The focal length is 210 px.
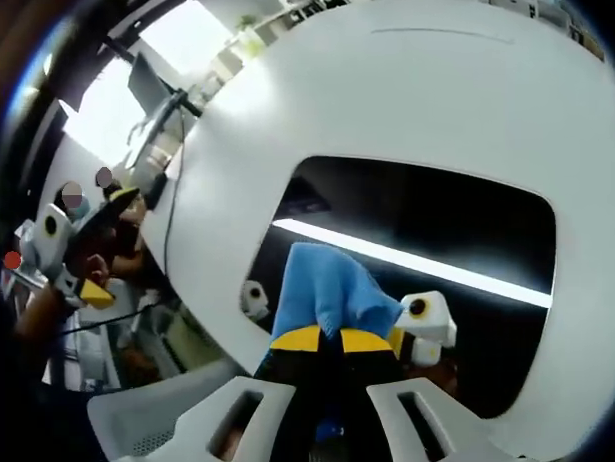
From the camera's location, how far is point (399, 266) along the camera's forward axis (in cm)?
12.3

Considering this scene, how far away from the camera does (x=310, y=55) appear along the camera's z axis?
1.074 feet

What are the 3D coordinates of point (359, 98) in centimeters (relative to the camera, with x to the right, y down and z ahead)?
(5.7, -15.3, 20.3)

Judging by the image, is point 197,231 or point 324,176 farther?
point 197,231

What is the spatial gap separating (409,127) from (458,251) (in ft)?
0.391

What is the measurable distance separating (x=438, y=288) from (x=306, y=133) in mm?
201

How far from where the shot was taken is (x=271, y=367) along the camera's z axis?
0.221 ft

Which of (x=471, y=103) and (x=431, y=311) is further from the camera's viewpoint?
(x=471, y=103)

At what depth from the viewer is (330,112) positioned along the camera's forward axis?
0.216 metres

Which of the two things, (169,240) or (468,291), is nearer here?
(468,291)

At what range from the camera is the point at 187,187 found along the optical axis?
33.8cm

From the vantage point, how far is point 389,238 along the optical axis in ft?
0.436

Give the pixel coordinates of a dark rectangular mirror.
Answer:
[419, 224]

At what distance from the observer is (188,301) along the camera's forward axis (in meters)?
0.226

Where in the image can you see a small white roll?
(255, 297)

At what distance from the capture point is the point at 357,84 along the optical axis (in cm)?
21.6

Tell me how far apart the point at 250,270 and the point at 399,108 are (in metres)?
0.213

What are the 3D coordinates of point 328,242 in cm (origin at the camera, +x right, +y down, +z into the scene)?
(1.5, 0.8, 15.4)

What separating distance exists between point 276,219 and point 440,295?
0.144 meters

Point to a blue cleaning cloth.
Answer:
(325, 287)
